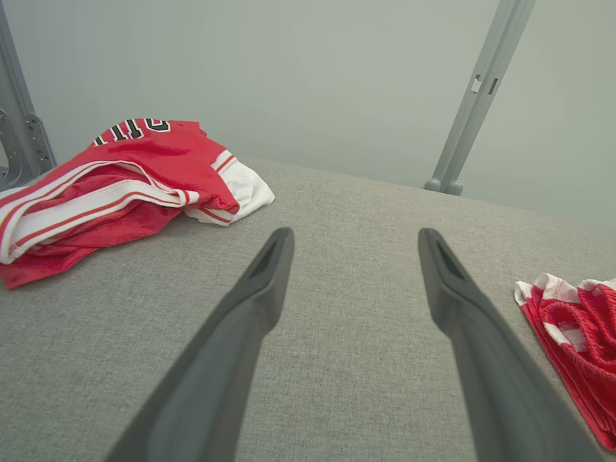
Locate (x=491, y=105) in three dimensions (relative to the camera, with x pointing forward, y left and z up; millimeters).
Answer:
(630, -399, 275)

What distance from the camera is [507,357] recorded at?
6.2 centimetres

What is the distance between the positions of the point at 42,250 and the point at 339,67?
564mm

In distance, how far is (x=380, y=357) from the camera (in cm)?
21.7

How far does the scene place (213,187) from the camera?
296 mm

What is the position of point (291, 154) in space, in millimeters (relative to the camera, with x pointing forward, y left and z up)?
(740, 37, 179)

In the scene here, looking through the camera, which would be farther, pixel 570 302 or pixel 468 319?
pixel 570 302

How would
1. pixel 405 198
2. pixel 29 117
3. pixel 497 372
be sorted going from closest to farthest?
pixel 497 372
pixel 405 198
pixel 29 117

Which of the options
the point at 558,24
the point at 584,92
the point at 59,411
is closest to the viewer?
the point at 59,411

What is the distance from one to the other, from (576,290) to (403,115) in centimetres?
51.2

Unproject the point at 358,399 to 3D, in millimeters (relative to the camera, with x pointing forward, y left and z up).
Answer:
(196, -32, -106)

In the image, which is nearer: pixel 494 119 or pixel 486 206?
pixel 486 206

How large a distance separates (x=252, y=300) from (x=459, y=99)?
0.705m

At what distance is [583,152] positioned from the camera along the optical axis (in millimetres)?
659

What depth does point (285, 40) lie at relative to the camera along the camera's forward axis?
23.43 inches

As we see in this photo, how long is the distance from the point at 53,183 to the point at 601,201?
1084 millimetres

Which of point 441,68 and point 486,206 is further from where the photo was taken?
point 441,68

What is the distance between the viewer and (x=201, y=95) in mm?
676

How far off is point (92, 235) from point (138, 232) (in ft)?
0.102

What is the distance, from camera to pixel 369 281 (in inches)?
10.59

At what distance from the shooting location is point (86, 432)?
17.6 centimetres

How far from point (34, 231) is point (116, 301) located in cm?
7.3

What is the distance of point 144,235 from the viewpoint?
11.02 inches
